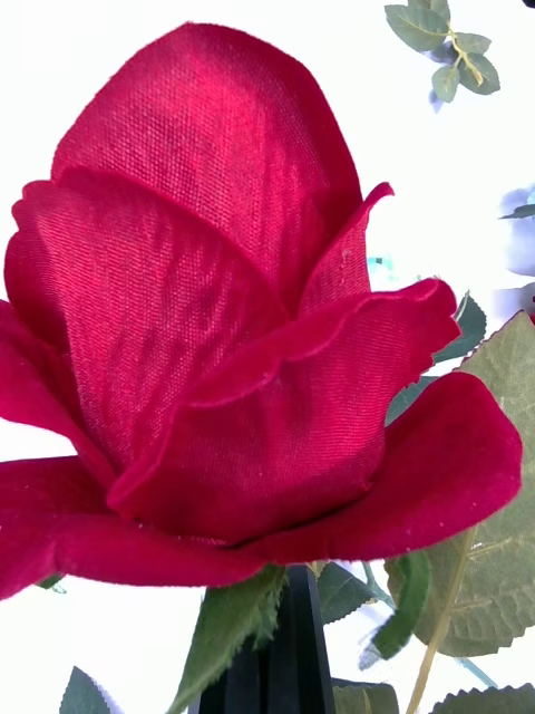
For this photo, is pixel [106, 18] or pixel [164, 594] closer to the camera?
(A) pixel [164, 594]
(B) pixel [106, 18]
(A) pixel [164, 594]

Of pixel [45, 153] and pixel [45, 591], which is a longer way from the camera?
(A) pixel [45, 153]
(B) pixel [45, 591]
(A) pixel [45, 153]

How far back from the lens is pixel [69, 618]?
(A) 24.0 cm
(B) 11.2 cm
(A) 24.0 cm

Pixel [426, 2] further away than pixel [176, 648]?
(A) Yes
(B) No
(A) Yes

What is the direct line distance between pixel [45, 153] and pixel [106, 18]?
(A) 12.5 cm
(B) 40.9 cm
(C) 74.1 cm
(D) 22.6 cm
(A) 12.5 cm

Checking: how far is pixel [176, 648] from pixel [164, 594]?
(A) 21.8 cm
(B) 11.3 cm
(C) 5.9 cm
(D) 3.0 cm
(D) 3.0 cm

